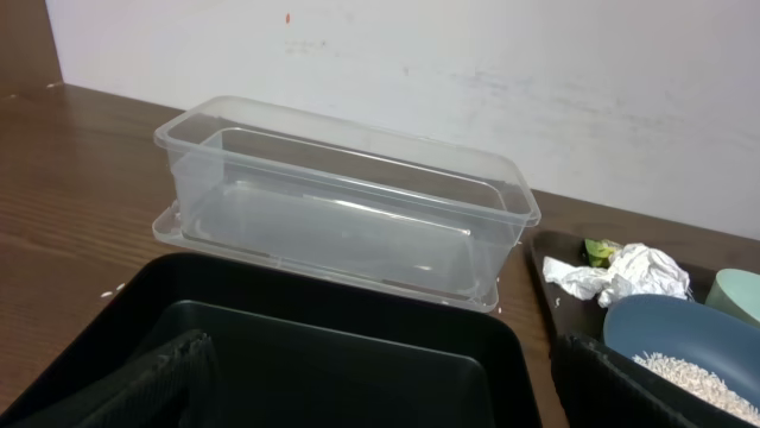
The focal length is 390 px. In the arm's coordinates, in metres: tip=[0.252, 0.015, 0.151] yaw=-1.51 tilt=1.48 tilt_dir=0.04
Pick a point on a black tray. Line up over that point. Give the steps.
Black tray: pixel (341, 356)
Where the gripper would land: below the image
Gap right in the image ≈ 0.004 m
Gap up in the image ≈ 0.122 m
Image right, in the arm's axes = (cos(yaw), sin(yaw)) = (cos(-1.51), sin(-1.51)) = (0.061, -0.998)
Image up, in the arm's axes = (-sin(yaw), cos(yaw)) = (0.998, 0.061)
Move = gap right × image right + gap up × image up = 0.004 × (0.061, -0.998) + 0.122 × (0.998, 0.061) = (0.122, 0.003) m
New position = tip + move = (0.252, 0.015) + (0.122, 0.003) = (0.374, 0.018) m
Length of the move = √(0.122² + 0.003²) = 0.122 m
Lined up before the move (within 0.02 m)? 0.122 ≥ 0.02, so no
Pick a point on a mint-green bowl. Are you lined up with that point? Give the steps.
Mint-green bowl: pixel (734, 291)
Where the gripper would land: below the image
Gap right in the image ≈ 0.377 m
Gap up in the image ≈ 0.218 m
Image right, in the arm's axes = (cos(yaw), sin(yaw)) = (cos(-1.51), sin(-1.51)) = (0.061, -0.998)
Image up, in the arm's axes = (-sin(yaw), cos(yaw)) = (0.998, 0.061)
Move = gap right × image right + gap up × image up = 0.377 × (0.061, -0.998) + 0.218 × (0.998, 0.061) = (0.241, -0.363) m
New position = tip + move = (0.252, 0.015) + (0.241, -0.363) = (0.493, -0.348) m
Length of the move = √(0.241² + (-0.363)²) = 0.436 m
Lined up (within 0.02 m)? 0.436 ≥ 0.02, so no
